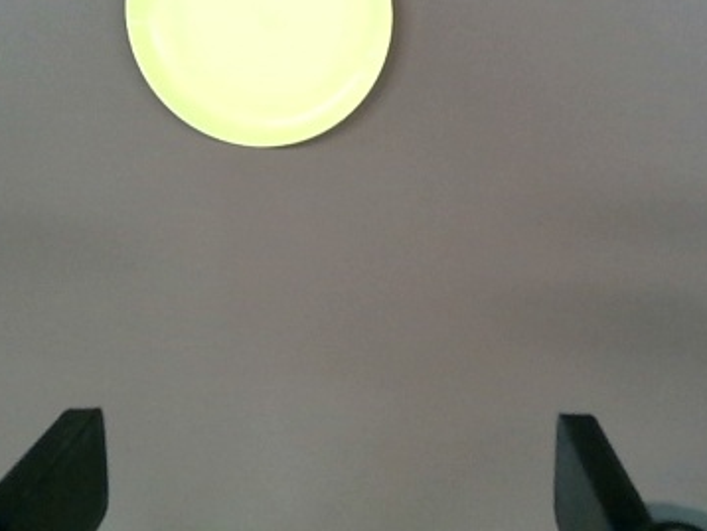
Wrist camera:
[request] How much does the wrist need to advance for the fingertips to be even with the yellow plate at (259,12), in centimeters?
[reply] 39.2 cm
[request] Would you say the yellow plate is left or right of the gripper?
[reply] left
[request] vertical offset of the yellow plate from the tool axis in the end effector's frame, in centimeters?
[reply] up: 11.6 cm
